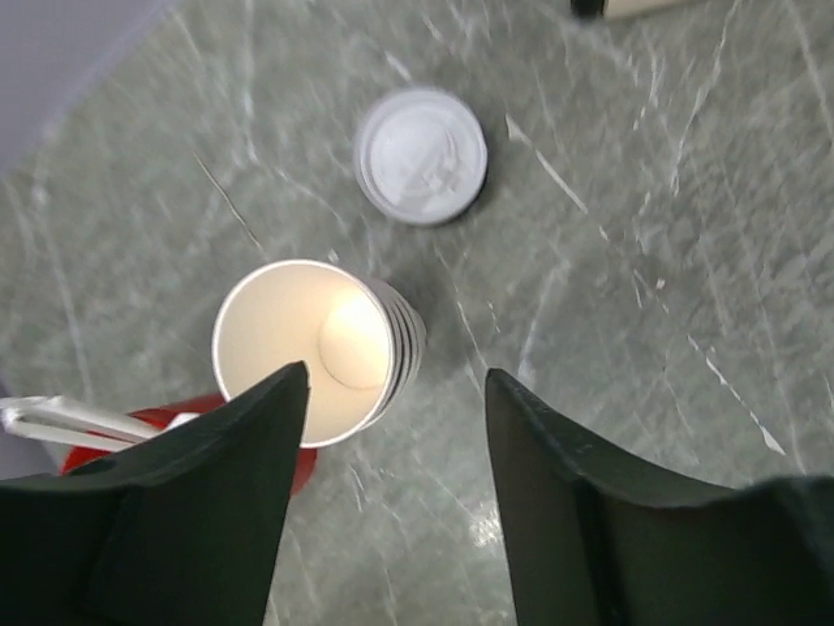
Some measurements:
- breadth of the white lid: 3.7 inches.
